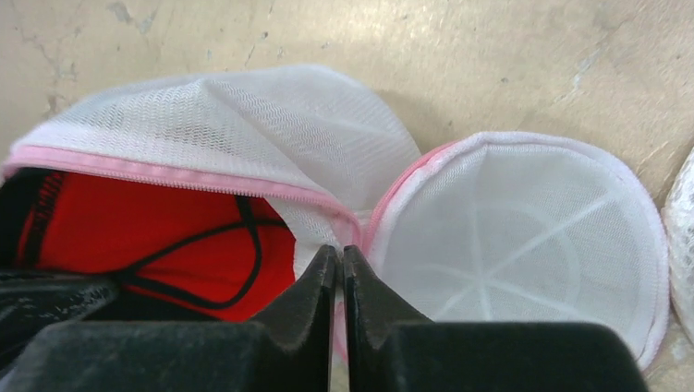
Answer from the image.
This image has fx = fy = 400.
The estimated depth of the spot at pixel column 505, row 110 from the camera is 21.6 cm.
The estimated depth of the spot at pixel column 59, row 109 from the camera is 42.1 cm.
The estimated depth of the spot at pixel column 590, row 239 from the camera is 18.6 cm.
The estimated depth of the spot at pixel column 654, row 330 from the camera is 17.4 cm.
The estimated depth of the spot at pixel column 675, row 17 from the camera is 18.3 cm.
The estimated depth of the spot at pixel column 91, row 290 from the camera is 15.9 cm.
